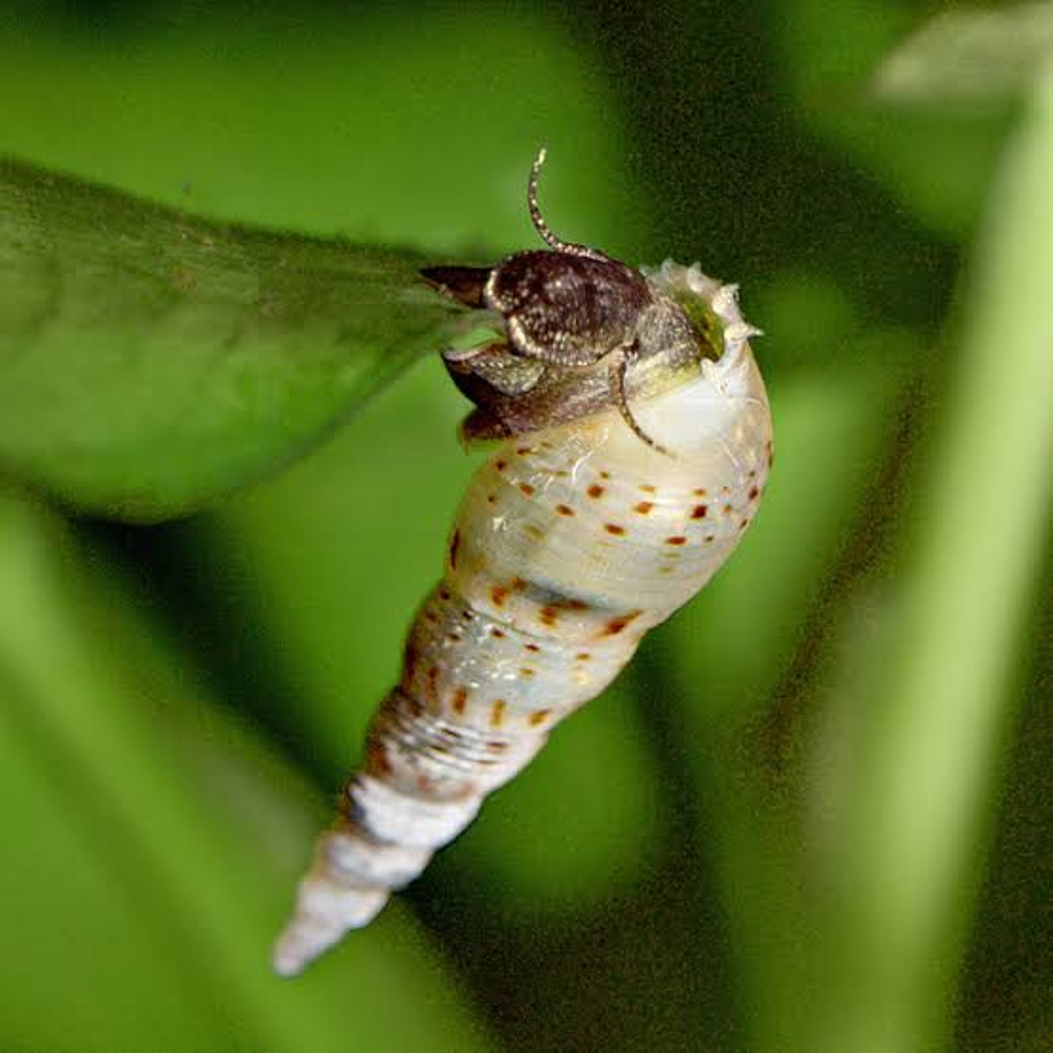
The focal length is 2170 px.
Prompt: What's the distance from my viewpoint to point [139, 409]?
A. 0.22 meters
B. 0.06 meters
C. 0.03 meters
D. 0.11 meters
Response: B

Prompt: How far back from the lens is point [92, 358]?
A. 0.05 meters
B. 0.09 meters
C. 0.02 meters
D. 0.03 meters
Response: A

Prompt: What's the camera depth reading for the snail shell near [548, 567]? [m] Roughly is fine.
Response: 0.06 meters

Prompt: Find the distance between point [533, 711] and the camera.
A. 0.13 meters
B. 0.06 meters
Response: B

